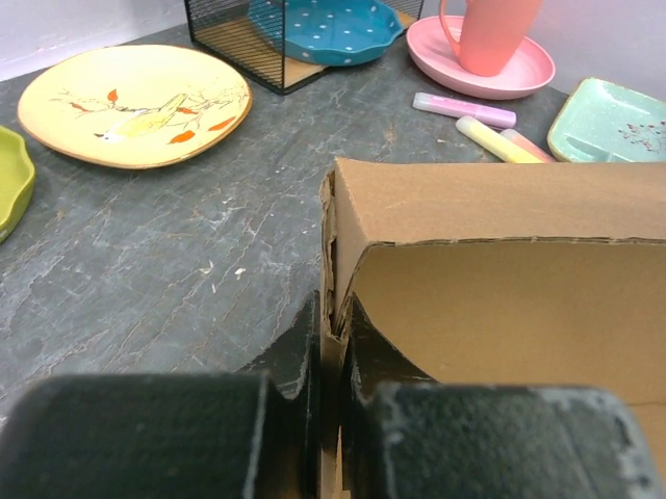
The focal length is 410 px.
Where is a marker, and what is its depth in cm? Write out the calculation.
Pixel: (497, 119)
Edges: (414, 99), (515, 122)
Apparent span = sqrt((515 - 414)^2 + (122 - 99)^2) = 104 px
Physical span ≈ 11.6 cm
Distance from the camera = focal length * physical span / apparent span = 410 * 11.6 / 104 = 45.7 cm
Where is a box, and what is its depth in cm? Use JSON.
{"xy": [503, 272], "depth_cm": 18.3}
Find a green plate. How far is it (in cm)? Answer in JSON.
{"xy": [17, 168], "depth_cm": 32.6}
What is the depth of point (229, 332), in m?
0.28
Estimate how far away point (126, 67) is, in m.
0.43
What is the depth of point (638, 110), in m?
0.51
